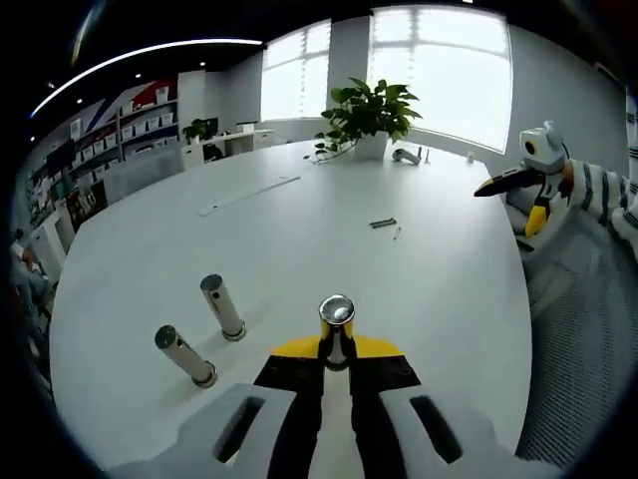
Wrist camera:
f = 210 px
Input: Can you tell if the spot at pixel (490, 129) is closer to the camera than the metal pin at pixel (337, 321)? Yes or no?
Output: No
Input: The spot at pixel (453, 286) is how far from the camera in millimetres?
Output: Approx. 229 mm
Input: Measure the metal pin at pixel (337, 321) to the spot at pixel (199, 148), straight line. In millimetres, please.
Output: Approx. 2921 mm
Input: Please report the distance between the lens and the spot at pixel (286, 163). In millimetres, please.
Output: Approx. 721 mm
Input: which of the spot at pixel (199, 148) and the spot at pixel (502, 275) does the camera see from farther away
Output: The spot at pixel (199, 148)
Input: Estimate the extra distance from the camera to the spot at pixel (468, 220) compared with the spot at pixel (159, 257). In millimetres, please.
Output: Approx. 145 mm
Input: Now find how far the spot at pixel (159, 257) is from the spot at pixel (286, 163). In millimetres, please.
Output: Approx. 578 mm
